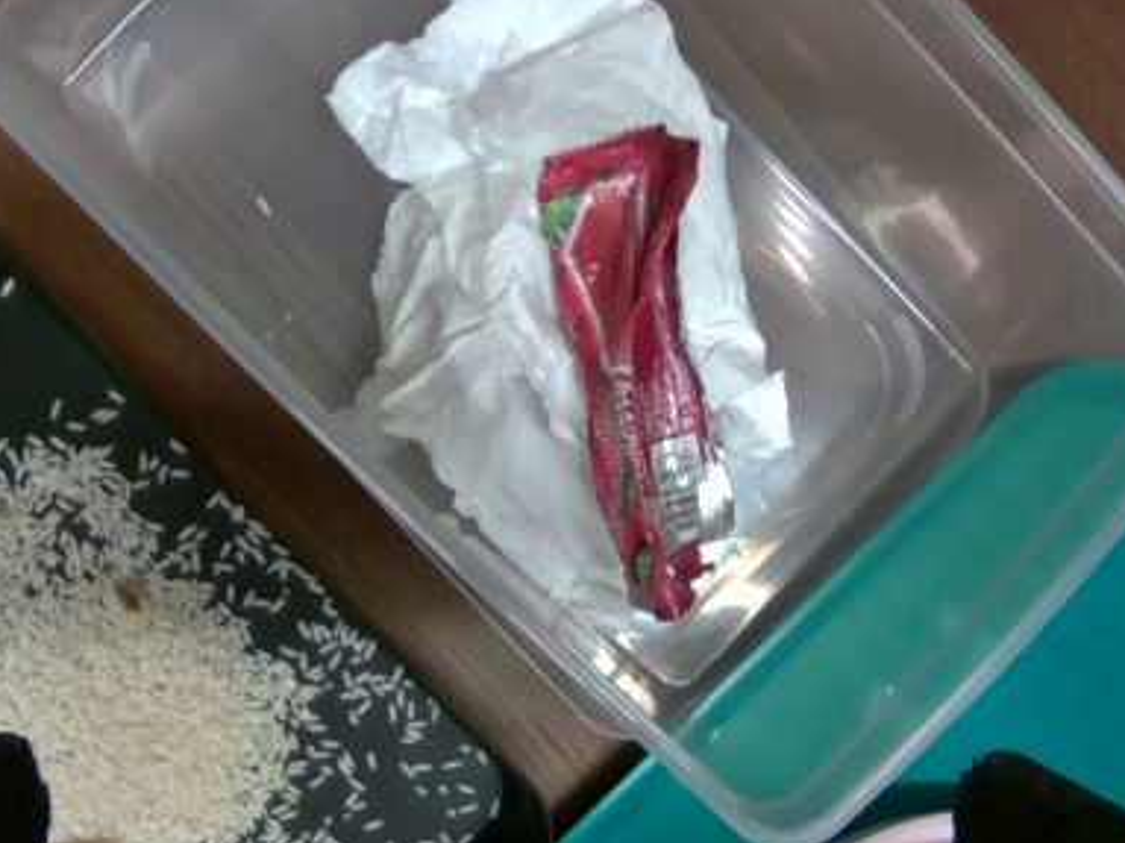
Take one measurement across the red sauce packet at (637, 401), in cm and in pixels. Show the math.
Real size ≈ 13.5 cm
Edge pixels: (615, 139), (655, 613)
Apparent size = √((655 − 615)² + (613 − 139)²) = 476 px
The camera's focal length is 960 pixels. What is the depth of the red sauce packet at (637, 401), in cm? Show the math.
Depth = focal length × real size ÷ apparent size = 960 × 13.5 ÷ 476 = 27.2 cm
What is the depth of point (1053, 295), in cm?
28.6
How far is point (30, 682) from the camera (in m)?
0.31
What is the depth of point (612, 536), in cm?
28.0
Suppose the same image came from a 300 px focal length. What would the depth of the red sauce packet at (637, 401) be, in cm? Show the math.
Depth = focal length × real size ÷ apparent size = 300 × 13.5 ÷ 476 = 8.5 cm
